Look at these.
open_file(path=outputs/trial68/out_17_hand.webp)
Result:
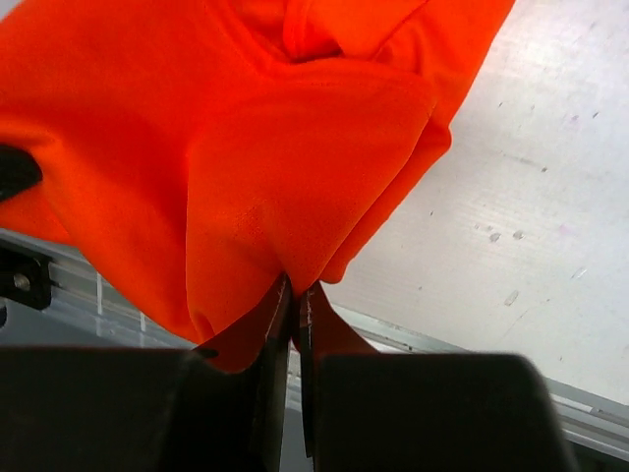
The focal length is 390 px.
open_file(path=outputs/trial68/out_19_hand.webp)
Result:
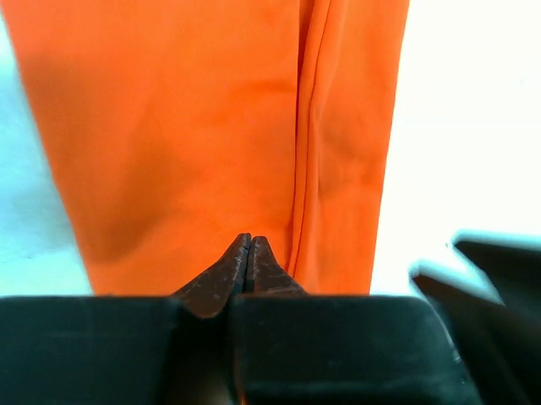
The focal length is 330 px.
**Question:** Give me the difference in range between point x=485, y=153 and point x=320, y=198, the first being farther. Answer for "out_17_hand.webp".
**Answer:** 112 millimeters.

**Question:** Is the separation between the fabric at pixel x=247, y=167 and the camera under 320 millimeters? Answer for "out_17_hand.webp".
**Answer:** Yes.

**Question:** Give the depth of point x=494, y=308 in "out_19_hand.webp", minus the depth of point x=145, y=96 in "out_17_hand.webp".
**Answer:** -67 millimeters.

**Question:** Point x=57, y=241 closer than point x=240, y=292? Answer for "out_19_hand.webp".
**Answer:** No.

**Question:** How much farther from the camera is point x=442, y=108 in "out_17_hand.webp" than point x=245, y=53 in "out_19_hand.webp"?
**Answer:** 41 millimeters.

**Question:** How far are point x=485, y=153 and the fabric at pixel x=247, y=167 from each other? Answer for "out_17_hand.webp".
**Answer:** 178 millimeters.

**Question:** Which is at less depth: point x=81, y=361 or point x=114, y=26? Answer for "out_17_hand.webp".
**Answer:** Point x=81, y=361.

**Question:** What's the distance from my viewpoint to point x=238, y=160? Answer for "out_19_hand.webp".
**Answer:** 198 millimeters.

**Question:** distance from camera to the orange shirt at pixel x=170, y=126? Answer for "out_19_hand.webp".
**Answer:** 175 millimeters.

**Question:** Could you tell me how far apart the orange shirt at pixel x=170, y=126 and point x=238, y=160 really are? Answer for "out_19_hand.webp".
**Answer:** 44 millimeters.

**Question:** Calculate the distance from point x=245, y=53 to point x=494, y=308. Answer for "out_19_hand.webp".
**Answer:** 163 millimeters.

